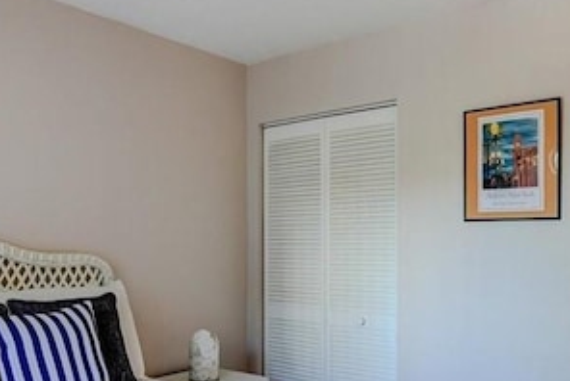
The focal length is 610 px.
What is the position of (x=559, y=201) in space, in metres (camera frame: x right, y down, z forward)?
(1.15, 0.06, 2.67)

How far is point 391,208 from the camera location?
126 inches

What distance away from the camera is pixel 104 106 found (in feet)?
9.85

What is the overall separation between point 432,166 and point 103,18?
1761 millimetres

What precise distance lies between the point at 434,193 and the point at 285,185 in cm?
95

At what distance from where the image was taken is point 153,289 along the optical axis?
3164 mm

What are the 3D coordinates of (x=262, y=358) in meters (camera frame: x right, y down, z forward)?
(-0.14, 1.05, 3.66)

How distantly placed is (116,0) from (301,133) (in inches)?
50.4

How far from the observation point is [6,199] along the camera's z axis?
2.55m

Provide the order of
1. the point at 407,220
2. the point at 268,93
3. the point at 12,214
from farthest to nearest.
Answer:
the point at 268,93 > the point at 407,220 > the point at 12,214

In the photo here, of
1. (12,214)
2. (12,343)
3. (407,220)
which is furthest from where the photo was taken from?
(407,220)

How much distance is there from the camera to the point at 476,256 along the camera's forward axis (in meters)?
2.86

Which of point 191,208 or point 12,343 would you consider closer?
point 12,343

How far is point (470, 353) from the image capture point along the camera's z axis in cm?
284

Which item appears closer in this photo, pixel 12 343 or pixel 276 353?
pixel 12 343

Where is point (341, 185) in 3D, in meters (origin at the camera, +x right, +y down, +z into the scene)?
(0.31, -0.02, 3.41)

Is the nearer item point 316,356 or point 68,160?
point 68,160

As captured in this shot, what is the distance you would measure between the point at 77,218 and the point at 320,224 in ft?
4.43

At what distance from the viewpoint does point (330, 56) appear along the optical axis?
3.48 metres

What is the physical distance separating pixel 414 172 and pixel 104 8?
169cm

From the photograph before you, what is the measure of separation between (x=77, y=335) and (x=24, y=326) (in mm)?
200

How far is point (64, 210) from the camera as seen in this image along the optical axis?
278cm

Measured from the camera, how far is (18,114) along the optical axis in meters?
2.62
